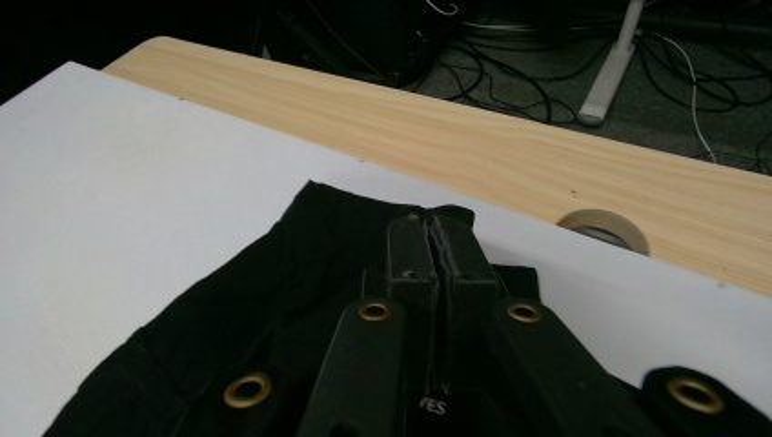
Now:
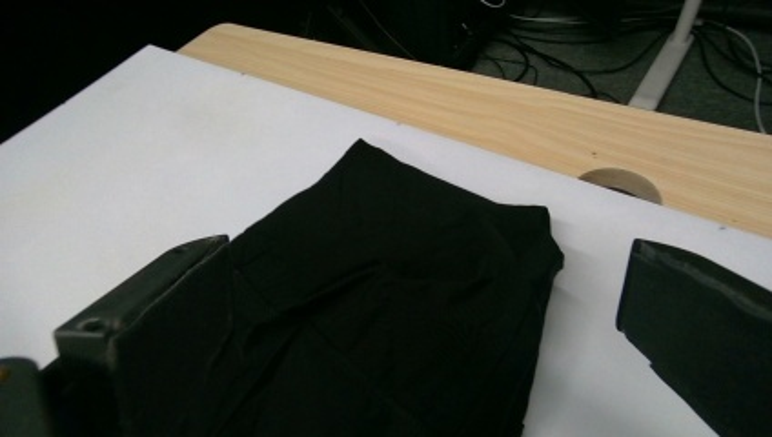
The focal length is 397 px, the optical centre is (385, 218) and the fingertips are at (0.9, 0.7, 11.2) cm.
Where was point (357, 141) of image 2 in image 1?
[308, 183]
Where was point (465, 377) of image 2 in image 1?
out of view
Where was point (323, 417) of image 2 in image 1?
out of view
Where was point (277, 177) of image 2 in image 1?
[222, 227]
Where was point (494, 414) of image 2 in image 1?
out of view
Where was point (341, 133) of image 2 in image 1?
[295, 172]
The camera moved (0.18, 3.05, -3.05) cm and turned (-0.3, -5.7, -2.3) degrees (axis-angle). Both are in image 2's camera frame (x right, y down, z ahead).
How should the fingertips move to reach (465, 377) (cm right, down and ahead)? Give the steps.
In image 1: out of view, so can't triangulate
Depth by eye ≈ 15.6 cm
Right of the camera = (x − centre x) × depth / focal length = (465 − 385) × 15.6 / 397 = 3.1 cm
Down from the camera = (y − centre y) × depth / focal length = (377 − 218) × 15.6 / 397 = 6.2 cm
Offset = (right, down, depth) − fingertips = (3.1, 6.2, 15.6) − (0.9, 0.7, 11.2) = (2.2, 5.5, 4.4) cm
Is that point where the fingertips would close? no
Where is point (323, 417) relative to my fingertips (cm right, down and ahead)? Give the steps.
In image 1: out of view, so can't triangulate
Depth by eye ≈ 16.9 cm
Right of the camera = (x − centre x) × depth / focal length = (323 − 385) × 16.9 / 397 = -2.6 cm
Down from the camera = (y − centre y) × depth / focal length = (417 − 218) × 16.9 / 397 = 8.5 cm
Offset = (right, down, depth) − fingertips = (-2.6, 8.5, 16.9) − (0.9, 0.7, 11.2) = (-3.5, 7.8, 5.7) cm
Is that point where the fingertips would close? no
